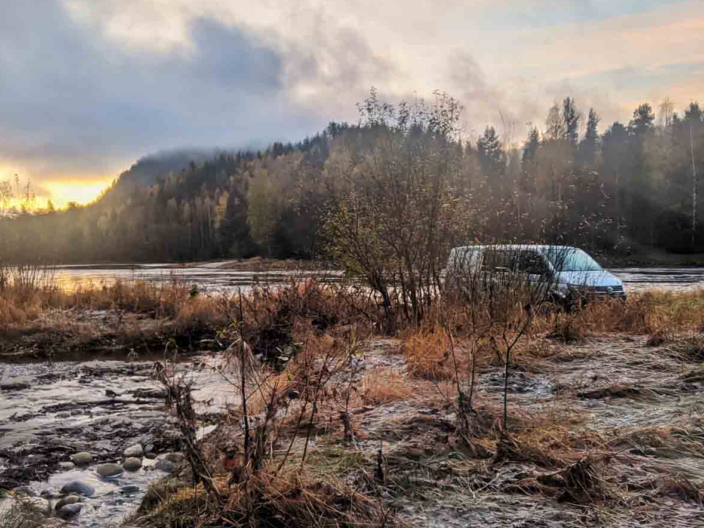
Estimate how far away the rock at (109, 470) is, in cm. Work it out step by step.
Opposite edges: (96, 472), (122, 468)
Real size ≈ 21.1 cm
Apparent size = √((122 − 96)² + (472 − 468)²) = 26 px
Focal length ≈ 550 px
Distance from the camera = focal length × real size / apparent size = 550 × 21.1 / 26 = 446.3 cm
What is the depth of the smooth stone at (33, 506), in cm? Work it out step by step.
Opposite edges: (20, 500), (51, 509)
Real size ≈ 20.9 cm
Apparent size = √((51 − 20)² + (509 − 500)²) = 32 px
Distance from the camera = focal length × real size / apparent size = 550 × 20.9 / 32 = 359.2 cm
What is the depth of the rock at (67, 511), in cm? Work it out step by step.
Opposite edges: (55, 509), (83, 507)
Real size ≈ 18.3 cm
Apparent size = √((83 − 55)² + (509 − 507)²) = 28 px
Distance from the camera = focal length × real size / apparent size = 550 × 18.3 / 28 = 359.5 cm
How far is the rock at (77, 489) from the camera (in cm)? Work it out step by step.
Opposite edges: (61, 487), (94, 490)
Real size ≈ 24.7 cm
Apparent size = √((94 − 61)² + (490 − 487)²) = 33 px
Distance from the camera = focal length × real size / apparent size = 550 × 24.7 / 33 = 411.7 cm
